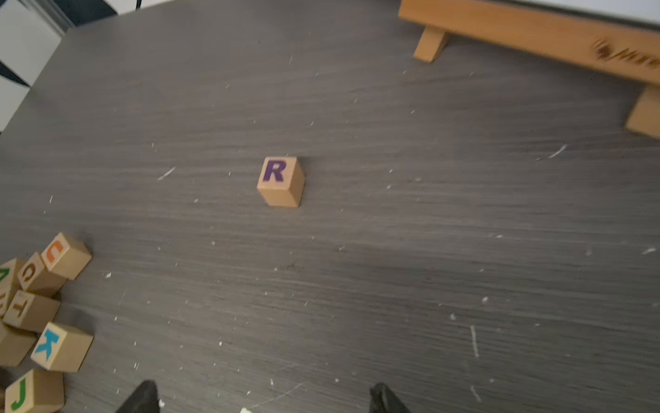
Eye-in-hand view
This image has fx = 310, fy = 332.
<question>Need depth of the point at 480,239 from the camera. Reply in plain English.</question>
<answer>The distance from the camera to the point at 480,239 comes out to 22.8 cm.</answer>
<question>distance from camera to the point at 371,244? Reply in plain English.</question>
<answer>From the viewpoint of this photo, the point at 371,244 is 24.2 cm away.</answer>
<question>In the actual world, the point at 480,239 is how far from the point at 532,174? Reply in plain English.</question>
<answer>The Euclidean distance from the point at 480,239 to the point at 532,174 measures 5.7 cm.</answer>
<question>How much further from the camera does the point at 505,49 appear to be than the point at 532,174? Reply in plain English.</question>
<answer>Depth-wise, the point at 505,49 exceeds the point at 532,174 by 5.6 cm.</answer>
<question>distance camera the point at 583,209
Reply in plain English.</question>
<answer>Relative to the camera, the point at 583,209 sits at a depth of 22.4 cm.</answer>
